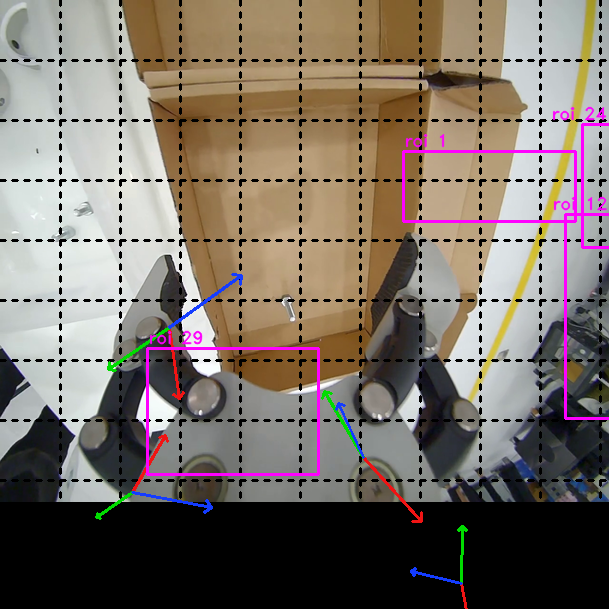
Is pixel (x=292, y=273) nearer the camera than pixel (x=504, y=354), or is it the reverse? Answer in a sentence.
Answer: Pixel (x=292, y=273) is closer to the camera.
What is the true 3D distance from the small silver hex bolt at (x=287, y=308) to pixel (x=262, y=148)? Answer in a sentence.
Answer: I get 197 millimeters.
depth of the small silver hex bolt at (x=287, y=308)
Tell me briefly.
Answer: Somewhere near 302 millimeters.
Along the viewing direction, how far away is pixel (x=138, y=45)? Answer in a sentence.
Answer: It's about 140 millimeters away.
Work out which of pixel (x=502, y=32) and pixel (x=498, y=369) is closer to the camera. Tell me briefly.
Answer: Should be pixel (x=502, y=32).
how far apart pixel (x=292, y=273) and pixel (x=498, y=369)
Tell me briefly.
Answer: roughly 2747 millimeters
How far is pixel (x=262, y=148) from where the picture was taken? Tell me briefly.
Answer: 231 millimeters, roughly.
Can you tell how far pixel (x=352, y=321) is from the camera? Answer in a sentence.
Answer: Its depth is about 344 millimeters.
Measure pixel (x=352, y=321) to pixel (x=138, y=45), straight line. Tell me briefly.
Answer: Close to 373 millimeters.
